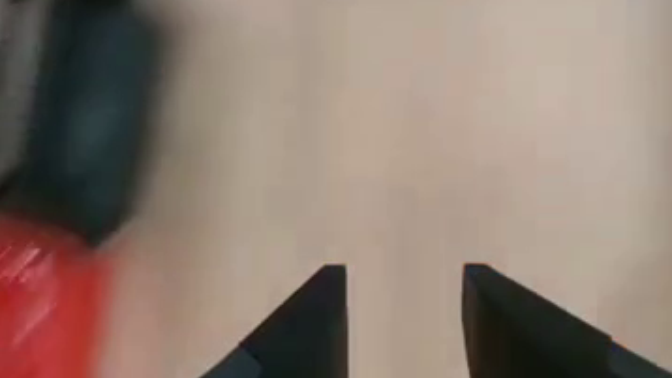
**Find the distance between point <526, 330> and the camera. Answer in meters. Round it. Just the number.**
0.08

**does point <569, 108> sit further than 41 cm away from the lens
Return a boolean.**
false

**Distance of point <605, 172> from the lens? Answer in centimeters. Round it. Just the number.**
30

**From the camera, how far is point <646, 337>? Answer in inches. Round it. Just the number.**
12

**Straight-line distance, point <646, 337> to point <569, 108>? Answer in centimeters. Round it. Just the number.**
12

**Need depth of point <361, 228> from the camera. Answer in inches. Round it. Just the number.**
13

